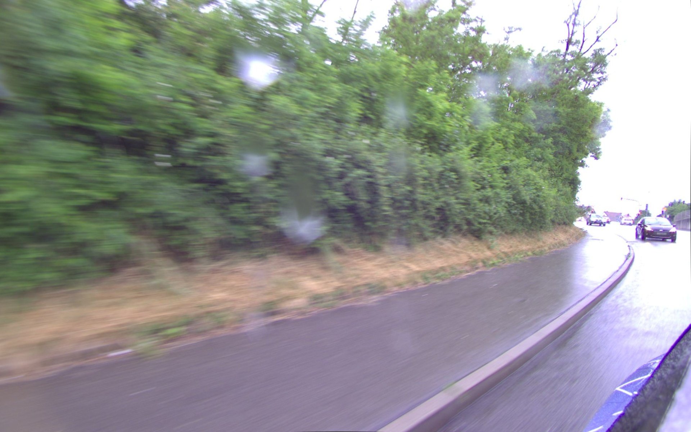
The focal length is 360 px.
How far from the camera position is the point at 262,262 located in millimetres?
5301

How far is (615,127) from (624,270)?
17981 mm

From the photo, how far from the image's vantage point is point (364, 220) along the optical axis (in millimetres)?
7072

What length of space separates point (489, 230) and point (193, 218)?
28.2ft

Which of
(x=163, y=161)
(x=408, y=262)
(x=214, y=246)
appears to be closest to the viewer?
(x=163, y=161)

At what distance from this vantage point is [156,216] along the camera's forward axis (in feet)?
14.3

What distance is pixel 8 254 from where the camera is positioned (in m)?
3.41

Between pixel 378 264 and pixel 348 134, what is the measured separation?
2.59m

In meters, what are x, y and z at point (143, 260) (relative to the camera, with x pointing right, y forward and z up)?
(-2.29, 4.15, -0.55)

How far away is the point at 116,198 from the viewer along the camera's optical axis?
4217 millimetres

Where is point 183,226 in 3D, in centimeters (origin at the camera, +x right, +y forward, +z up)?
(-204, 461, -19)

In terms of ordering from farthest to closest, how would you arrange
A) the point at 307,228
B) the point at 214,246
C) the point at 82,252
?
1. the point at 307,228
2. the point at 214,246
3. the point at 82,252

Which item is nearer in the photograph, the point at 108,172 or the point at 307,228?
the point at 108,172

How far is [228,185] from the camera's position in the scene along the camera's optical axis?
488 cm

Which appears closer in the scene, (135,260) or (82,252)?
(82,252)

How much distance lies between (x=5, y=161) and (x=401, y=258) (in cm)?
599

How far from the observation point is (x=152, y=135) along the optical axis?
455 cm

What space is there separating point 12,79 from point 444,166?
780 cm

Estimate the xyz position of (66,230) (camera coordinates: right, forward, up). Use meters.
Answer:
(-2.82, 3.67, -0.18)

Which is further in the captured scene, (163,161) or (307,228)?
(307,228)

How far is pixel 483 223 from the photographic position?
33.8 feet

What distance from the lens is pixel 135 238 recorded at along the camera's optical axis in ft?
13.4

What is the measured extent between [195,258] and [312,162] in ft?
7.39
